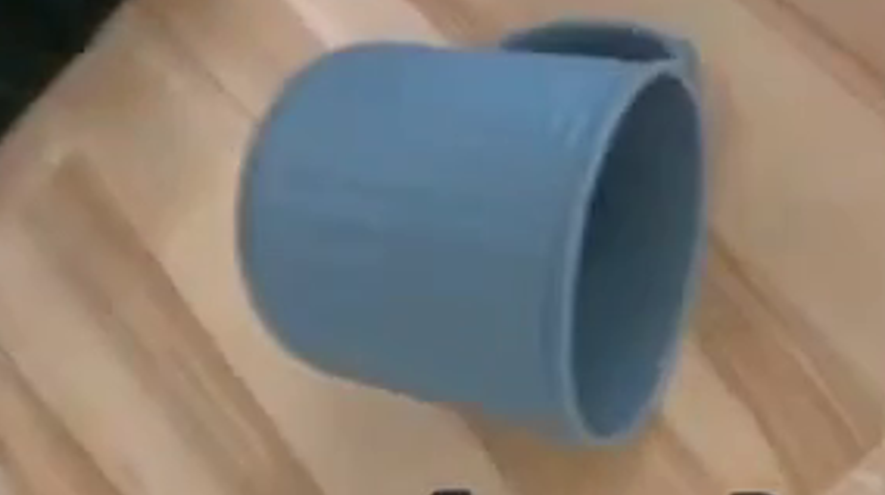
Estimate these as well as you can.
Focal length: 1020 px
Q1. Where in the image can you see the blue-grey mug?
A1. [475, 225]

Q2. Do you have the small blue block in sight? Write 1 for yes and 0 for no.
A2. 0

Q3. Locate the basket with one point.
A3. no basket in this image

